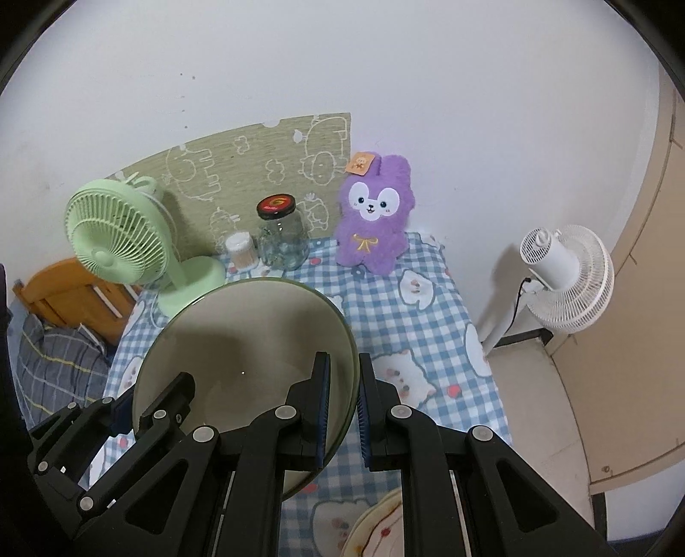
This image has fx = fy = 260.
Before I do anything, I need to know how wide the purple plush toy near (376, 202) is. [cm] 11.8 centimeters
Straight-line distance, the cream plate near (246, 341) to the green fan near (117, 229) (cm)? 27.7 centimeters
